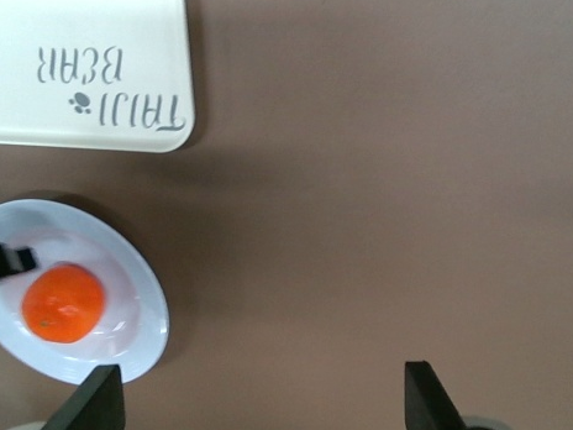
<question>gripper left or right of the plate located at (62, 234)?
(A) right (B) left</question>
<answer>A</answer>
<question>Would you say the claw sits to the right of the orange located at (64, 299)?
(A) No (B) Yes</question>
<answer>B</answer>
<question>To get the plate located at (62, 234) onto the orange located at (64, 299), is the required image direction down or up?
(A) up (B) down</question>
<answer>B</answer>
